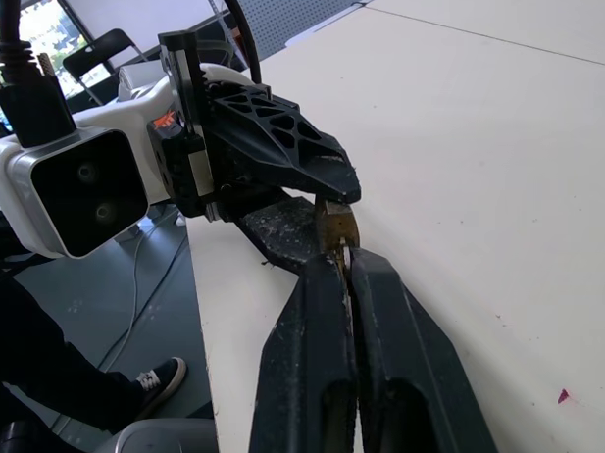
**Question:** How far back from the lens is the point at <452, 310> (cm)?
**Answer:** 19.3 centimetres

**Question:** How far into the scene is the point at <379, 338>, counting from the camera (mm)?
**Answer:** 64 millimetres

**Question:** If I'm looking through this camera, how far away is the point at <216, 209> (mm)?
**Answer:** 155 millimetres

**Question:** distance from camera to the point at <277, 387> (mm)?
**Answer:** 59 millimetres

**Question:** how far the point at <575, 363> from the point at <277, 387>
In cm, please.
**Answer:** 15.4 centimetres

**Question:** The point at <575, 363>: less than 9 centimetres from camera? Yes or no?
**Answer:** no

